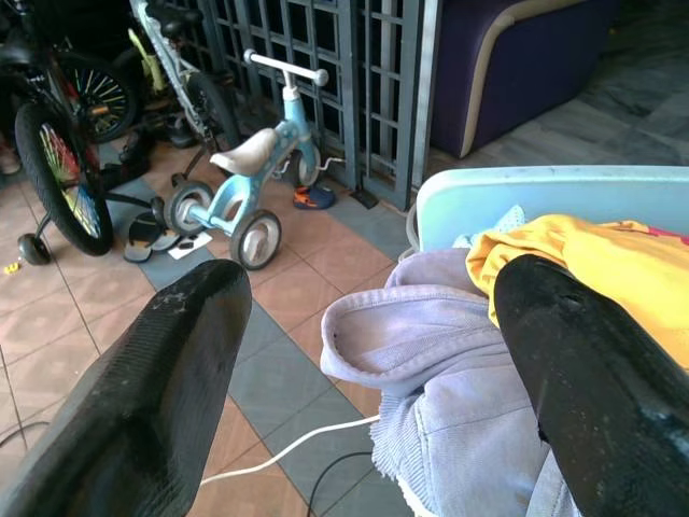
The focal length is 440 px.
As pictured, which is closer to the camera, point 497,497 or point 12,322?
point 497,497

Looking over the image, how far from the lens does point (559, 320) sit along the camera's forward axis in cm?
7.4

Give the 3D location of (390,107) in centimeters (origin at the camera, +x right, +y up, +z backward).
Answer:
(10.3, 36.2, -103.9)

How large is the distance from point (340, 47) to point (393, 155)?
0.936 feet

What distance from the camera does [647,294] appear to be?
0.651 feet

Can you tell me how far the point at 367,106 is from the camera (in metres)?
1.06

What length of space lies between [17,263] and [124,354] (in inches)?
51.06

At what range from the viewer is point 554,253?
22.7 cm

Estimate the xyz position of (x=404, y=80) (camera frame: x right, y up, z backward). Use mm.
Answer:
(128, 399, -971)

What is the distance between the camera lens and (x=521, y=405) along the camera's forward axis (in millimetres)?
208

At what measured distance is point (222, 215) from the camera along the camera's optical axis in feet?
3.52

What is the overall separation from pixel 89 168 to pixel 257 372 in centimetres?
67.9

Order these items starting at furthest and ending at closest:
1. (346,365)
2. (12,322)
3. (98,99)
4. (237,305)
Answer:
(98,99), (12,322), (346,365), (237,305)

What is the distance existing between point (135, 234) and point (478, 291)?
1.06m

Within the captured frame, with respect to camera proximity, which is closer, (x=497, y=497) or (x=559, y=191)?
(x=497, y=497)

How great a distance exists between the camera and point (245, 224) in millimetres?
993

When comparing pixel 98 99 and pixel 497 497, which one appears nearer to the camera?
pixel 497 497

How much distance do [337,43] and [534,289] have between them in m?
1.07

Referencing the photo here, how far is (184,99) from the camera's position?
1.23 meters

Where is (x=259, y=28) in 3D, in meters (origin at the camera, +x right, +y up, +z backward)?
(-0.245, 0.643, -1.208)

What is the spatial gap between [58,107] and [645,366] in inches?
52.42

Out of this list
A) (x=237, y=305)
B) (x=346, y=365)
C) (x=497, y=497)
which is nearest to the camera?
(x=237, y=305)

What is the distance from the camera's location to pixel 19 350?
933 mm
